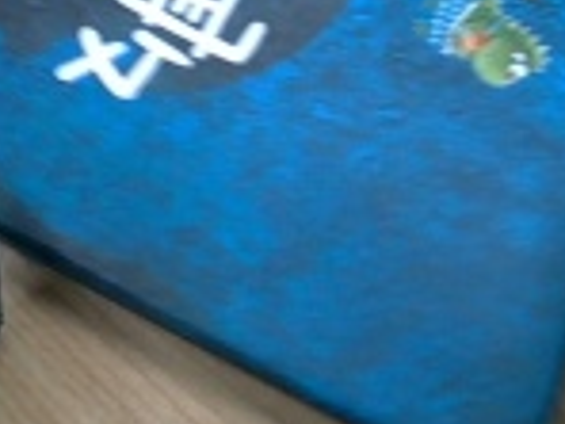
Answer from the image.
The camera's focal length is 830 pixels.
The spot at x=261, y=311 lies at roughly 89 mm from the camera.
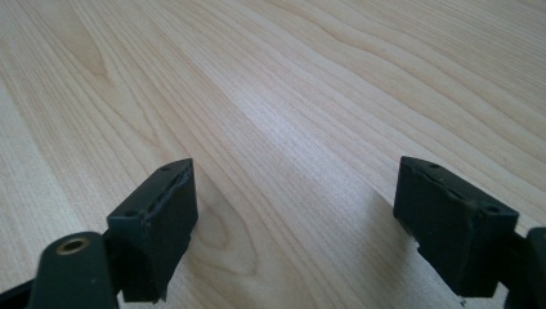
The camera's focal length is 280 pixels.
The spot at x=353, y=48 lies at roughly 148 mm from the camera.
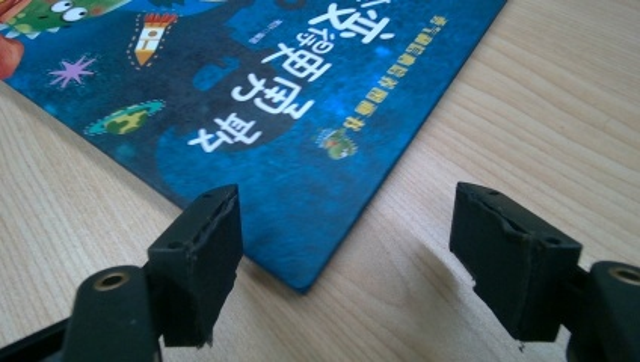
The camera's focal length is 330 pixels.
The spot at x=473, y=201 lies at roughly 82 mm from the camera.
